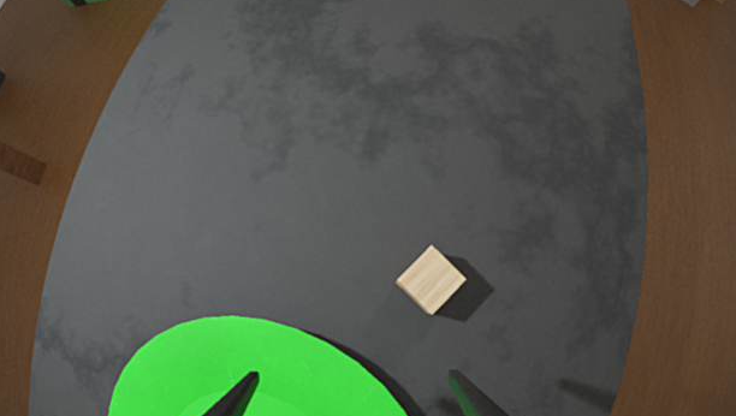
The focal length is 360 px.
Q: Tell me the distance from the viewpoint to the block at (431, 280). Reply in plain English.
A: Relative to the camera, the block at (431, 280) sits at a depth of 203 mm.
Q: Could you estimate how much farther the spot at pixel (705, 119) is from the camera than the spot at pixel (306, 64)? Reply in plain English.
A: Seen from the camera, the spot at pixel (705, 119) lies further off than the spot at pixel (306, 64) by about 962 mm.
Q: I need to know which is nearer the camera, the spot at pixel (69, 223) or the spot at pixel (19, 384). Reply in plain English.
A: Between the spot at pixel (69, 223) and the spot at pixel (19, 384), the lens is nearest to the spot at pixel (69, 223).
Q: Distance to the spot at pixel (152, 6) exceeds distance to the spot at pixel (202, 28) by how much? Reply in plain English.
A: Compared with the spot at pixel (202, 28), the spot at pixel (152, 6) is farther from the lens by 1244 mm.
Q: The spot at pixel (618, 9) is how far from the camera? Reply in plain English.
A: Relative to the camera, the spot at pixel (618, 9) sits at a depth of 289 mm.
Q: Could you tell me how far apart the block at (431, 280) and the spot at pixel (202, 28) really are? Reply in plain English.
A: distance from the block at (431, 280) to the spot at pixel (202, 28) is roughly 310 mm
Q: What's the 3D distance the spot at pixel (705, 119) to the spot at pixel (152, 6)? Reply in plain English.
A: The vector from the spot at pixel (705, 119) to the spot at pixel (152, 6) has a length of 3010 mm.
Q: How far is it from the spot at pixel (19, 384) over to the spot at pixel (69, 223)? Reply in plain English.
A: As the crow flies, the spot at pixel (19, 384) to the spot at pixel (69, 223) is 1907 mm.
